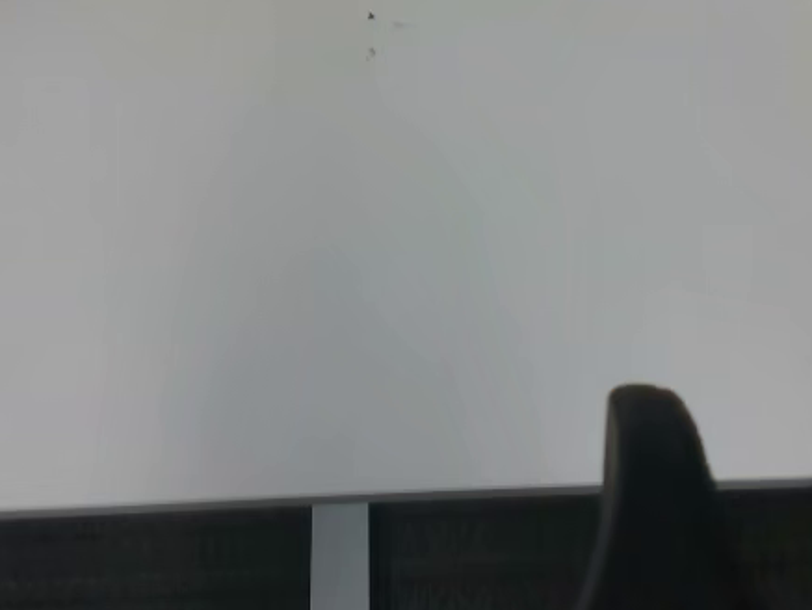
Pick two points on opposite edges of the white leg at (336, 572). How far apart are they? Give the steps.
Actual size ≈ 6.5 cm
Edge pixels: (311, 572), (368, 572)
Size in the image = 368 − 311 = 57 px
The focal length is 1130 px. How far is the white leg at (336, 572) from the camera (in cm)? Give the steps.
Distance = focal length × actual size ÷ size in the image = 1130 × 6.5 ÷ 57 = 128.9 cm
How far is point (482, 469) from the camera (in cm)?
47.3
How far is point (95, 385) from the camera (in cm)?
49.5
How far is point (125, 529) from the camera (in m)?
1.339
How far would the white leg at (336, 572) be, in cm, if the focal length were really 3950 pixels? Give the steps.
Distance = focal length × actual size ÷ size in the image = 3950 × 6.5 ÷ 57 = 450.4 cm
